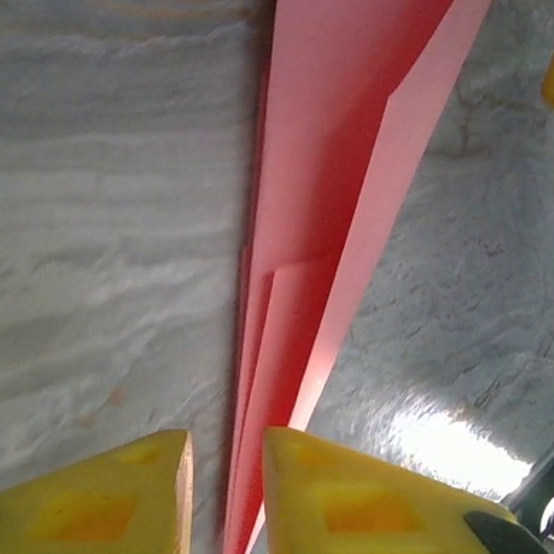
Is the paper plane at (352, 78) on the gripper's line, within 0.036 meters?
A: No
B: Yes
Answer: A
